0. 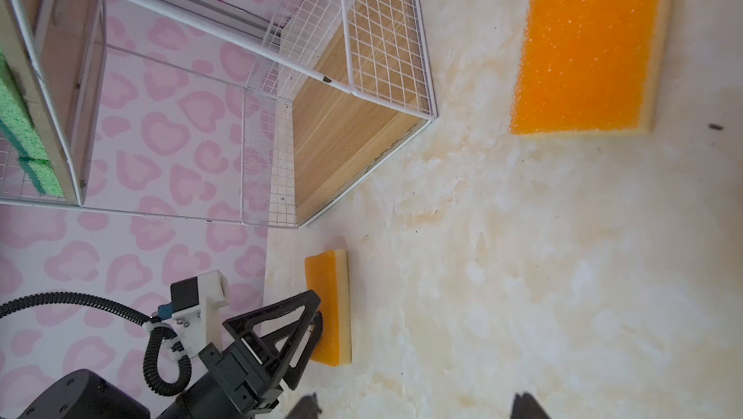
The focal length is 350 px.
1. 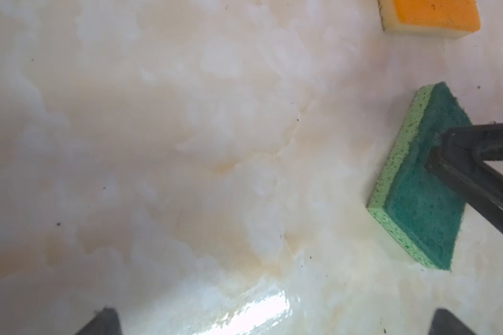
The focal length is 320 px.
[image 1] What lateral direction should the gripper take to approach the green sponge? Right.
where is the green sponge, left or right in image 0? Left.
